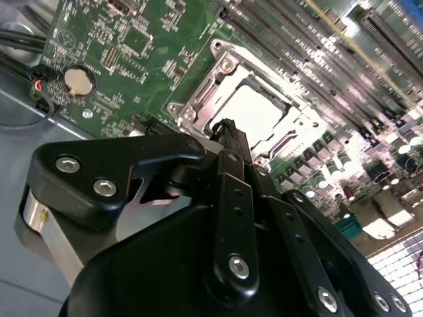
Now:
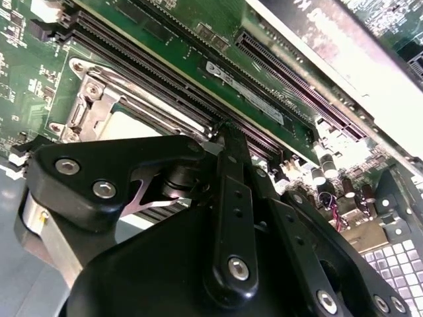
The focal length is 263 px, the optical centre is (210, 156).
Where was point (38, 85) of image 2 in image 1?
[172, 66]
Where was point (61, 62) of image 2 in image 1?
[202, 43]
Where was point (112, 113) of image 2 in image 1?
[236, 89]
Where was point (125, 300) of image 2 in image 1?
on the gripper
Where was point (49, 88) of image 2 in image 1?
[182, 68]
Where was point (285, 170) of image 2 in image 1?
[382, 135]
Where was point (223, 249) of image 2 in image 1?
on the gripper
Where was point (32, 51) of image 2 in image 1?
[181, 34]
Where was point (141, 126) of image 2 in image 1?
[260, 99]
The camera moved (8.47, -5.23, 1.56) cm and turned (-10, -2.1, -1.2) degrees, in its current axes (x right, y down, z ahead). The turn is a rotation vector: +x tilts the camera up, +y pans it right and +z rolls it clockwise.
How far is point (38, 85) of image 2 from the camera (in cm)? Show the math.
In image 1: (172, 66)
Lens distortion: small
With the camera's turn undone = (172, 66) rotated by (10, 2.1, 1.2) degrees = (182, 11)
Parallax in x = 182 - 38 = 144 px
Pixels from centre = 182 - 210 = -28 px
Depth = (focal length · move right - pixels from centre · move ahead) / parallax = (263 · 8.47 - (-28) · 1.56) / 144 = (2227.61 - (-43.68)) / 144 = 2271.29 / 144 = 15.8 cm
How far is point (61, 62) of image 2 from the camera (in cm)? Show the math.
In image 1: (202, 43)
Lens distortion: small
With the camera's turn undone = (202, 43) rotated by (10, 2.1, 1.2) degrees = (214, -16)
Parallax in x = 214 - 61 = 153 px
Pixels from centre = 214 - 210 = 4 px
Depth = (focal length · move right - pixels from centre · move ahead) / parallax = (263 · 8.47 - 4 · 1.56) / 153 = (2227.61 - 6.24) / 153 = 2221.37 / 153 = 14.5 cm
